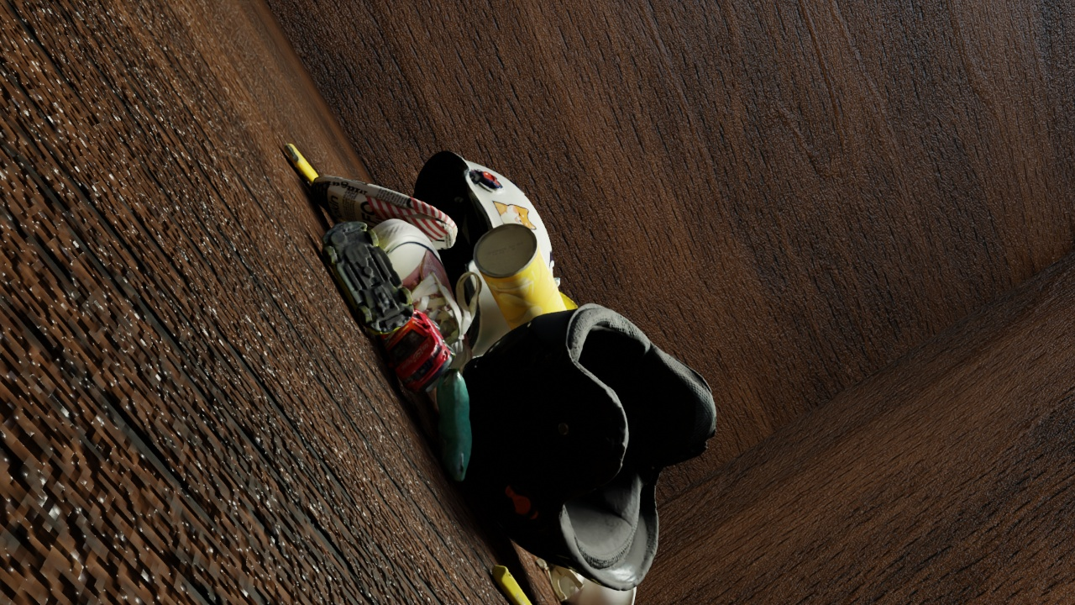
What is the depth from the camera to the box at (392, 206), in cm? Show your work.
Edge pixels: (310, 187), (457, 229)
Real span across the view ≈ 16.1 cm
Span in pixels = √((457 − 310)² + (229 − 187)²) = 153 px
Focal length ≈ 770 px
Depth = focal length × real span / span in pixels = 770 × 16.1 / 153 = 81.0 cm
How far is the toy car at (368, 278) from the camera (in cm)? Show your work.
Edge pixels: (335, 224), (396, 329)
Real span across the view ≈ 10.5 cm
Span in pixels = √((396 − 335)² + (329 − 224)²) = 121 px
Depth = focal length × real span / span in pixels = 770 × 10.5 / 121 = 66.8 cm
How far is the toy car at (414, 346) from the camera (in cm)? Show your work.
Edge pixels: (439, 330), (395, 374)
Real span across the view ≈ 5.6 cm
Span in pixels = √((439 − 395)² + (374 − 330)²) = 62 px
Depth = focal length × real span / span in pixels = 770 × 5.6 / 62 = 69.5 cm
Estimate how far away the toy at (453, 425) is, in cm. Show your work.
Edge pixels: (451, 368), (459, 482)
Real span across the view ≈ 9.9 cm
Span in pixels = √((459 − 451)² + (482 − 368)²) = 114 px
Depth = focal length × real span / span in pixels = 770 × 9.9 / 114 = 66.9 cm
